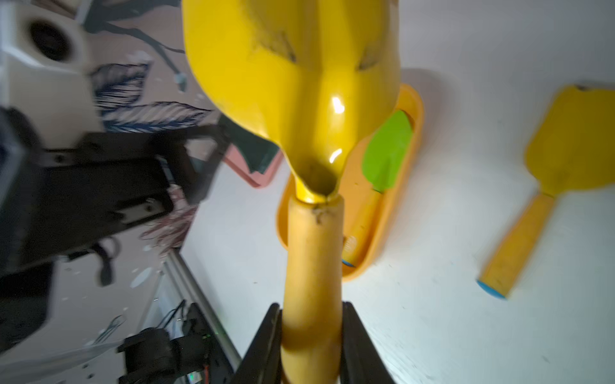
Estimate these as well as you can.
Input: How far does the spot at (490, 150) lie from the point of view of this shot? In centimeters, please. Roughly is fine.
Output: about 25 cm
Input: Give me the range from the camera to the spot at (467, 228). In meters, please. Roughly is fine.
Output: about 0.24 m
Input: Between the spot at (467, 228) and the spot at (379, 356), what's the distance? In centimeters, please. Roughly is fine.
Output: about 24 cm
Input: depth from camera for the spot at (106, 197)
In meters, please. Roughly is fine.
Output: about 0.13 m
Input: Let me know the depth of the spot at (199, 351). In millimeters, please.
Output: about 413 mm
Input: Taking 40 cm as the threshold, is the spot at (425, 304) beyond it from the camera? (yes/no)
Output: no
